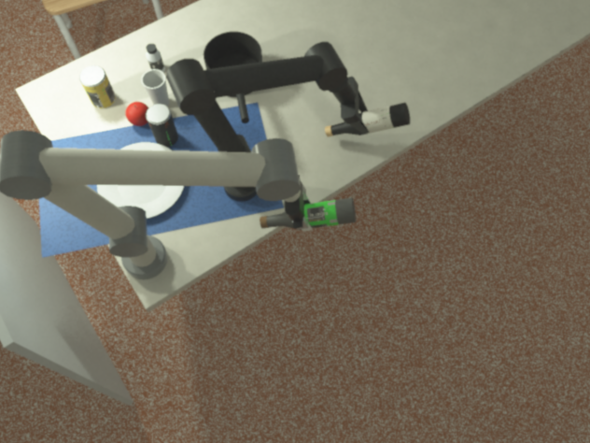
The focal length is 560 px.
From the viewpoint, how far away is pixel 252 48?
1.695 metres

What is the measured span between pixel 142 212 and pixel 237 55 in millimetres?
684

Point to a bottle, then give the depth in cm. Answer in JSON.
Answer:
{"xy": [375, 121], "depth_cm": 150.1}

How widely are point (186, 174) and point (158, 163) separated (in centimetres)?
5.4

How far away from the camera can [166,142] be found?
5.183 feet

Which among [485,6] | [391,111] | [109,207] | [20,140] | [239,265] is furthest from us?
[239,265]

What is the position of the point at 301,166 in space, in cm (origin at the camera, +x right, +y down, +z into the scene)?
(1.7, -15.3, 158.4)

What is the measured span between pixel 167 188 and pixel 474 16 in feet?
3.696

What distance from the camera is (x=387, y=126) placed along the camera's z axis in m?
1.502

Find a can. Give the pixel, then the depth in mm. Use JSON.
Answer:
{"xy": [97, 86], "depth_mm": 1570}

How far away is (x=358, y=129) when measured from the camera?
4.904 feet

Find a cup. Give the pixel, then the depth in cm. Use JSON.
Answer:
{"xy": [155, 81], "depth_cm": 162.2}

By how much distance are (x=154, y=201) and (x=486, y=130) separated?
156.6 cm

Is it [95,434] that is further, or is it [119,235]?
[95,434]

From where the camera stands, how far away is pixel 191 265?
145.8 centimetres

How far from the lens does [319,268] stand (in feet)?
7.160

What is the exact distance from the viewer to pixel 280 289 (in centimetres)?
214.7

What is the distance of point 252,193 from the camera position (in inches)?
59.67

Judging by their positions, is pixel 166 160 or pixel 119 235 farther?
pixel 119 235

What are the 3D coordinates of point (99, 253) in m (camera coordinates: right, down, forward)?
(-0.764, 0.126, 2.201)
